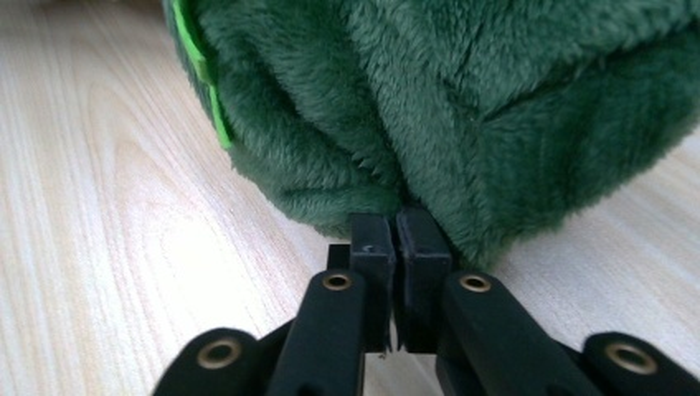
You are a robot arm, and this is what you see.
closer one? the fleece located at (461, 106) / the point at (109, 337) the fleece located at (461, 106)
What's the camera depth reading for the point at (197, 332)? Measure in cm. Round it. approx. 11 cm
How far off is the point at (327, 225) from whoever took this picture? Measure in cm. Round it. approx. 9 cm
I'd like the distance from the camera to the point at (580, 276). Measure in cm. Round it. approx. 10 cm
